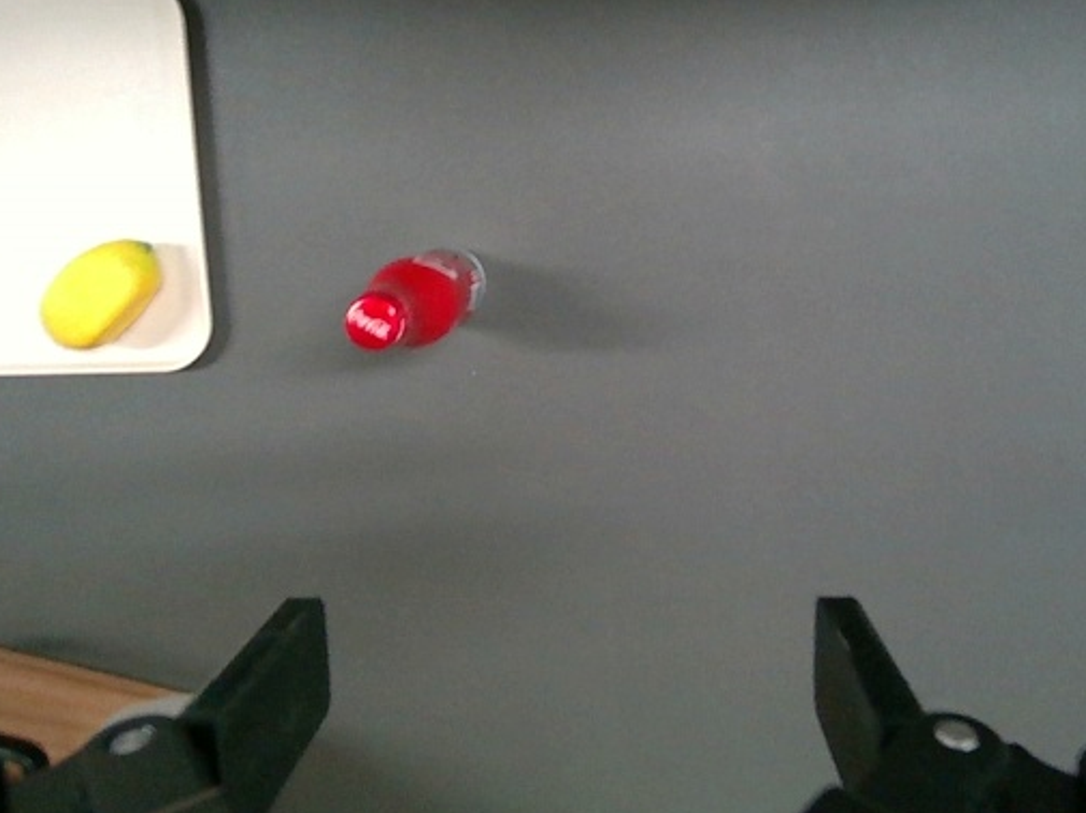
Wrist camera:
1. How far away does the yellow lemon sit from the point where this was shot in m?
Approx. 0.526 meters.
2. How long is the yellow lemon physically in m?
Approx. 0.082 meters.
